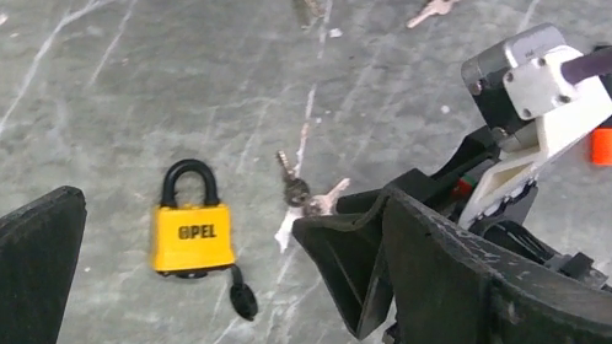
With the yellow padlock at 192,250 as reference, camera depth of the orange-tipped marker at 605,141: farther.
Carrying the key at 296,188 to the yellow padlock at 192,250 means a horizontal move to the left in the frame.
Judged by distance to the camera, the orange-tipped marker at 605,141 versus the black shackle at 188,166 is farther.
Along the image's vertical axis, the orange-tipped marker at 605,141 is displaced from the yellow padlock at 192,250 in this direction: up.
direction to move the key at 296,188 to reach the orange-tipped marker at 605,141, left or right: right
